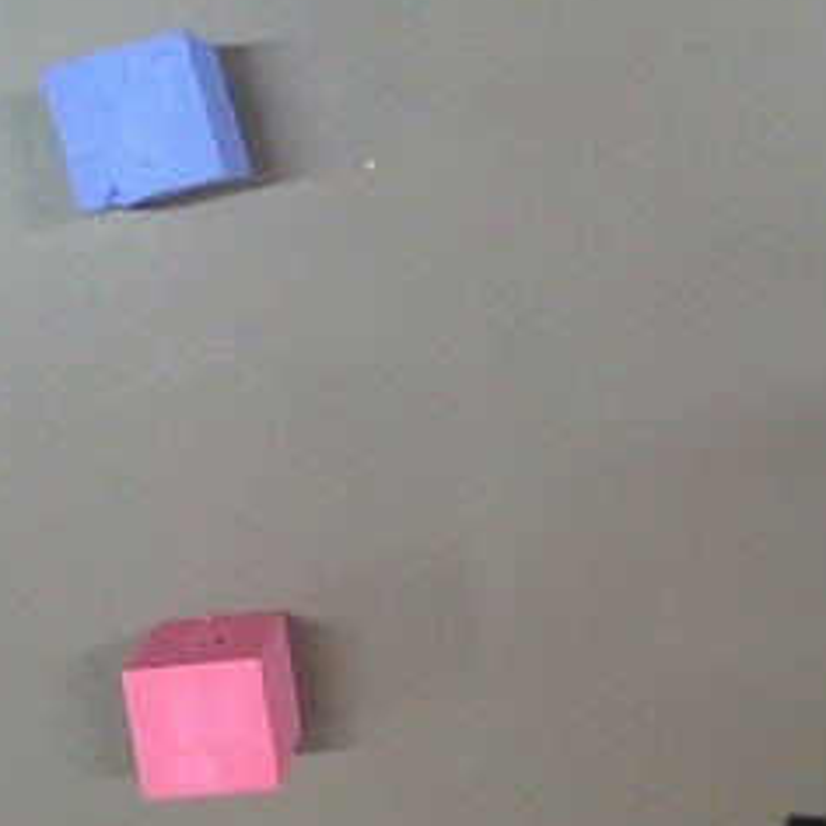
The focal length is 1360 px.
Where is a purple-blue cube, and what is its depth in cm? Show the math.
Location: (145, 120)
Edges: (125, 47), (166, 199)
Apparent size = √((166 − 125)² + (199 − 47)²) = 157 px
Real size ≈ 6.1 cm
Distance from the camera = focal length × real size / apparent size = 1360 × 6.1 / 157 = 52.8 cm
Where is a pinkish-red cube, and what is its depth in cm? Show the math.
Location: (208, 708)
Edges: (204, 616), (224, 797)
Apparent size = √((224 − 204)² + (797 − 616)²) = 182 px
Real size ≈ 8.2 cm
Distance from the camera = focal length × real size / apparent size = 1360 × 8.2 / 182 = 61.3 cm
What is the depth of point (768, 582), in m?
0.616
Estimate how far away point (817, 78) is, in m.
0.580
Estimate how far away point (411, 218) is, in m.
0.597
